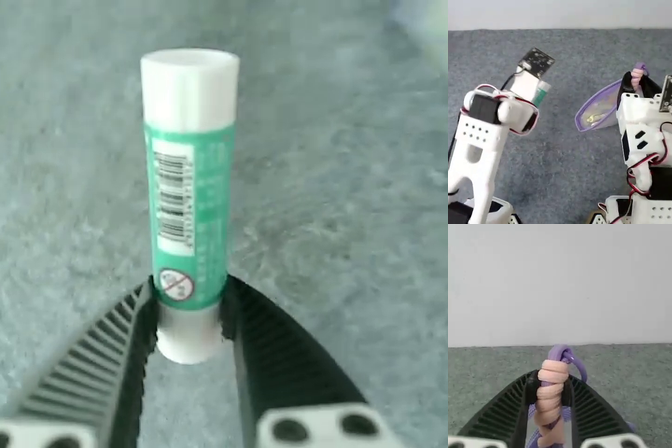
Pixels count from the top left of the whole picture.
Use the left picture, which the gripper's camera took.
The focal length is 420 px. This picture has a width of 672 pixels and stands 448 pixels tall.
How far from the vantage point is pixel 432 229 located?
0.26 metres

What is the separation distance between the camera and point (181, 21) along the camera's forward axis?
268mm

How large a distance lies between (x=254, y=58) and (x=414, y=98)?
3.92 inches

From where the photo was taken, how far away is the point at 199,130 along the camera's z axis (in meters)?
0.10

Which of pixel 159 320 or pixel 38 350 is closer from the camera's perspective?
pixel 159 320

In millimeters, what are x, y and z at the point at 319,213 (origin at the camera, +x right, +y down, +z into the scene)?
(59, -7, 266)

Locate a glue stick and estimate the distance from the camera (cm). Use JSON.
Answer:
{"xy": [188, 200], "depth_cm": 11.1}

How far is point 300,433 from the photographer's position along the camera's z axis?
0.252ft

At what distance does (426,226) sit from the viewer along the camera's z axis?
0.26 m

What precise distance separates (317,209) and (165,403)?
6.21 inches

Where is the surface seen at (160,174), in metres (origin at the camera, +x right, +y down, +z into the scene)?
(-0.016, -0.013, 0.109)

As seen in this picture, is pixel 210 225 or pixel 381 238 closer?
pixel 210 225

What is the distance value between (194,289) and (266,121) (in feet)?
0.56

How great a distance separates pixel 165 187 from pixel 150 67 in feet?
0.10

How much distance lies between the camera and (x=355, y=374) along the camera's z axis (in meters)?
0.27

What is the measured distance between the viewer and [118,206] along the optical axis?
0.891 feet

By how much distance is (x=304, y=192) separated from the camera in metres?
0.27
